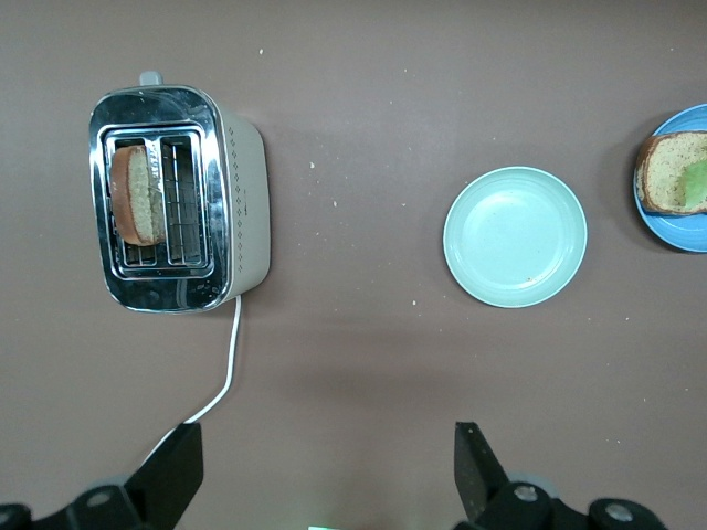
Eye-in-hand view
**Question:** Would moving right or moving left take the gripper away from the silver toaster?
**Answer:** right

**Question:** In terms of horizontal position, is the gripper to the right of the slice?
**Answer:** yes

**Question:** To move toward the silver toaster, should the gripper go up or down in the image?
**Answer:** up

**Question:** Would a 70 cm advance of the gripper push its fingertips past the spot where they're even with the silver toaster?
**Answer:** yes

